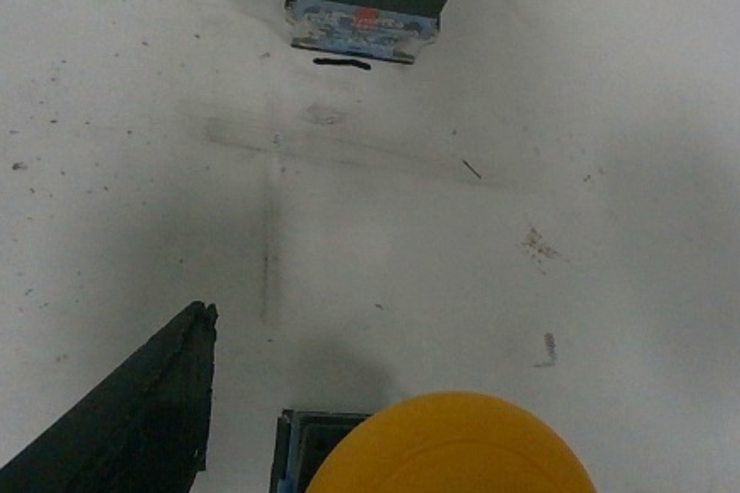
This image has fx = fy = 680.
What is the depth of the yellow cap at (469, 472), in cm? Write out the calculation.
True size ≈ 3.2 cm
Edges: (318, 472), (584, 472)
Apparent size = 584 − 318 = 266 px
Depth = focal length × true size ÷ apparent size = 680 × 3.2 ÷ 266 = 8.2 cm
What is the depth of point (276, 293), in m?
0.154
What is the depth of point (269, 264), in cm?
15.6
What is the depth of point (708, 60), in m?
0.206
